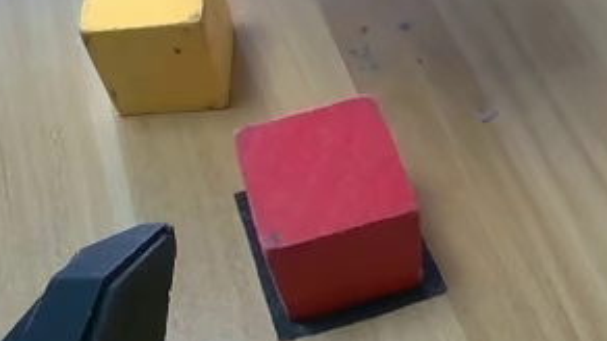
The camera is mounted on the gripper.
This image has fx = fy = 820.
### In Hebrew reading order, which of the red block @ (335, 211) or the matte yellow block @ (154, 23) would be read first?
the red block

### After img = np.flipud(img), which side of the red block @ (335, 211) is the matte yellow block @ (154, 23) on, right or left?
left

